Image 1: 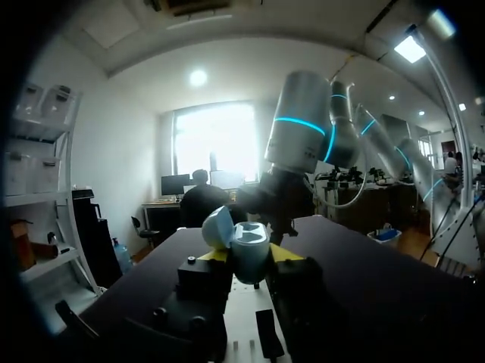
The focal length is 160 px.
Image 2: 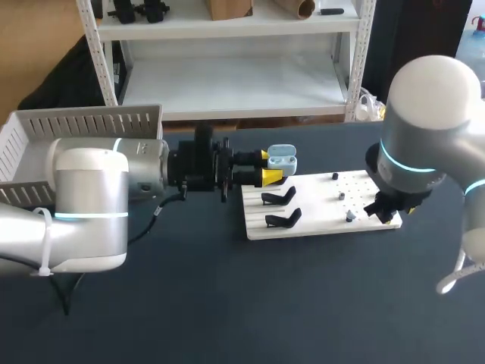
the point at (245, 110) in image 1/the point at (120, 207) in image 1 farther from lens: the point at (245, 110) in image 1
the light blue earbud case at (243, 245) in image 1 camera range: 9.7 centimeters
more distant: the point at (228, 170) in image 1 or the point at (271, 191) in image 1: the point at (228, 170) in image 1
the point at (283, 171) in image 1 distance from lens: 25.4 centimeters
